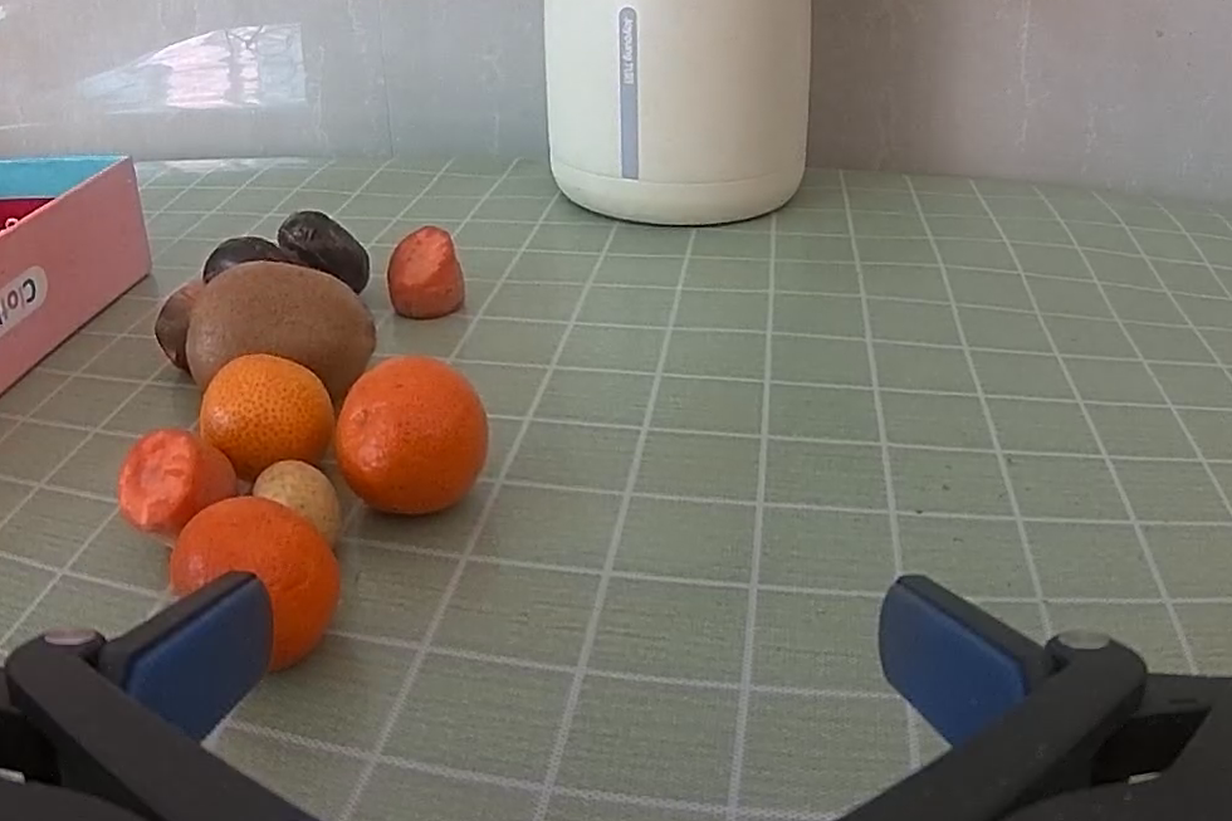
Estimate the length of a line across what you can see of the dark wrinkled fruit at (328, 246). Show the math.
Physical span ≈ 3.8 cm
Edges: (284, 222), (369, 269)
Apparent span = √((369 - 284)² + (269 - 222)²) = 97 px
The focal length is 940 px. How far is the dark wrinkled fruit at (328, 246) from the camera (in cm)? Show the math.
Distance = focal length · physical span / apparent span = 940 · 3.8 / 97 = 36.8 cm
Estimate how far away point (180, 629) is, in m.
0.100
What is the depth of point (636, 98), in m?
0.395
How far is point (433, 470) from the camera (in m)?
0.231
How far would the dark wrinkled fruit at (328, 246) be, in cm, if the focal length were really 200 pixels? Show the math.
Distance = focal length · physical span / apparent span = 200 · 3.8 / 97 = 7.8 cm
